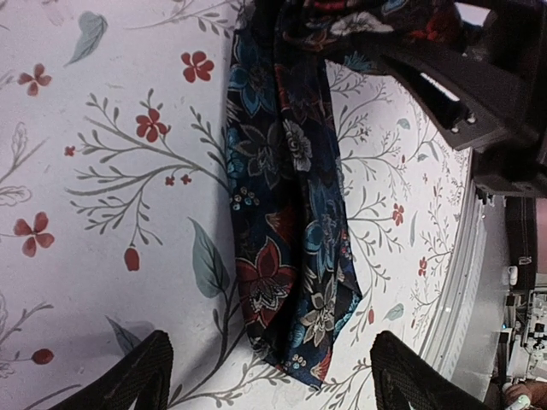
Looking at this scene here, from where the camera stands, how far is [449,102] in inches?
4.78

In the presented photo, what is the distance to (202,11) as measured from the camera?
0.12m

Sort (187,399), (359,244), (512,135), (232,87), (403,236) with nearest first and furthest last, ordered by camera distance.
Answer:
(512,135) → (187,399) → (232,87) → (359,244) → (403,236)

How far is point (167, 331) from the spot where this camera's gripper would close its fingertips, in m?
0.04

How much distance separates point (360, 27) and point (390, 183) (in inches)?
5.04

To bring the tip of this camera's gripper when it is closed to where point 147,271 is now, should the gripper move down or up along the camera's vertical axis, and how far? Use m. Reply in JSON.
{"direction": "up", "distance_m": 0.027}

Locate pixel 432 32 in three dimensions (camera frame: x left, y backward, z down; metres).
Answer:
(-0.063, -0.089, -0.066)

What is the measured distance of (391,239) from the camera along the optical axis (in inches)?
7.62

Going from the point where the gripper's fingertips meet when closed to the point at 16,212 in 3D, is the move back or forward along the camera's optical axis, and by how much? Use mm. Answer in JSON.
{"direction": "back", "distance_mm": 24}

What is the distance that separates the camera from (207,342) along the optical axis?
0.348ft

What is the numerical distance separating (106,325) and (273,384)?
0.08 metres

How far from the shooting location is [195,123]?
114 mm

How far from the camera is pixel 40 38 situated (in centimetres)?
7.5

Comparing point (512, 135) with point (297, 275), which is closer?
point (512, 135)

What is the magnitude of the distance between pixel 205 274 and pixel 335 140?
9.7 centimetres

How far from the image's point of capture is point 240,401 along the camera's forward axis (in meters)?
0.11

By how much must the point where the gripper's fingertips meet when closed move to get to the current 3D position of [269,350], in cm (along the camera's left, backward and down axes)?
(0.1, -1.9, 1.2)

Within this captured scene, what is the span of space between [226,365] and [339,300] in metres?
0.06

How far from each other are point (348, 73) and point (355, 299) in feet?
0.48

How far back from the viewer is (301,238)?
0.12 m

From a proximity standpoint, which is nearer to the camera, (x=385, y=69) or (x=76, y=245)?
(x=76, y=245)

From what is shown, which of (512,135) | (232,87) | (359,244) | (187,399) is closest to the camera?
(512,135)

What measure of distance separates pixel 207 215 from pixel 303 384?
4.05 inches

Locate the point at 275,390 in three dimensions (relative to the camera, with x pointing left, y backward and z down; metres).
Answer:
(-0.002, -0.122, 0.093)

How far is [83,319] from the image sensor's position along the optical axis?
7.9cm

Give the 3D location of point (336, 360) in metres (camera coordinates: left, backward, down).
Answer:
(-0.038, -0.149, 0.093)

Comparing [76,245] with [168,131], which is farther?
[168,131]
